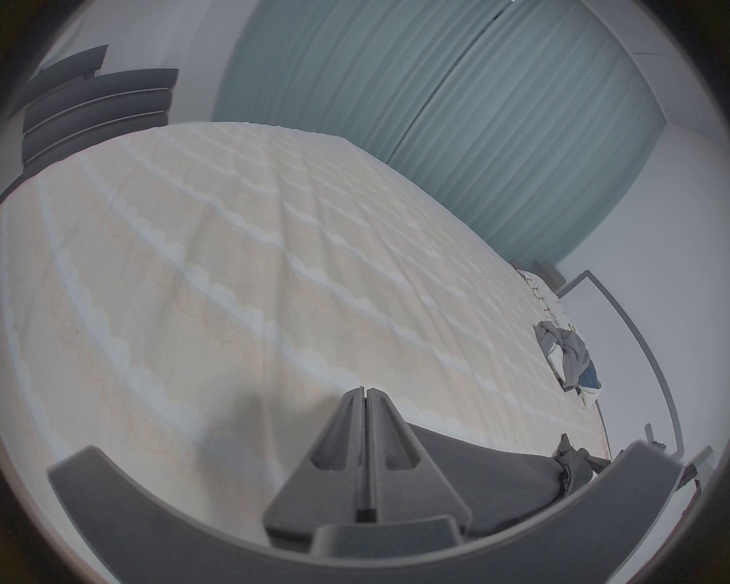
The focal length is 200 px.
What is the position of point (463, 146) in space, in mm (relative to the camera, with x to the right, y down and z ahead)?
(662, -975, 1050)

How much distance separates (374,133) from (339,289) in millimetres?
1427

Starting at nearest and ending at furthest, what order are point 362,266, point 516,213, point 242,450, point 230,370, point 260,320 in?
point 242,450 → point 230,370 → point 260,320 → point 362,266 → point 516,213

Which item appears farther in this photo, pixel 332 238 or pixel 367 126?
pixel 367 126

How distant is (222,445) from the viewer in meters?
0.073

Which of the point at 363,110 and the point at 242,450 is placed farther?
the point at 363,110

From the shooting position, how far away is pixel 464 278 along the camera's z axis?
405 millimetres

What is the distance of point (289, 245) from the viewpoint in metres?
0.190

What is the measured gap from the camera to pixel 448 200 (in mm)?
1302

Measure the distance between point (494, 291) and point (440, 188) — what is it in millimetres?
1086

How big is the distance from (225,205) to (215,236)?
0.054 meters

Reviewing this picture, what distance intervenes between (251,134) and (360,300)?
0.510m

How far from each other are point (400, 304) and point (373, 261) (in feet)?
0.217

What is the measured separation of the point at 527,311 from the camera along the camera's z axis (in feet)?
2.039

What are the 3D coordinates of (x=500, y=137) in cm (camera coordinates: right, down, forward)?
(90.6, -103.3, 93.6)

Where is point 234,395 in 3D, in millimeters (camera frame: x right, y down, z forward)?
(-74, 59, 93)

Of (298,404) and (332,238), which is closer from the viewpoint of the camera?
(298,404)

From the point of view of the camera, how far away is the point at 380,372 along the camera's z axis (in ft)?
0.510

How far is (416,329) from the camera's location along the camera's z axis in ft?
0.697

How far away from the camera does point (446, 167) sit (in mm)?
1167

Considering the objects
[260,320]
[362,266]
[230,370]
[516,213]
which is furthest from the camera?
[516,213]

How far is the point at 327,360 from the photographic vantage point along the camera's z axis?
13.9cm

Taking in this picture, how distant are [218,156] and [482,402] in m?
0.513
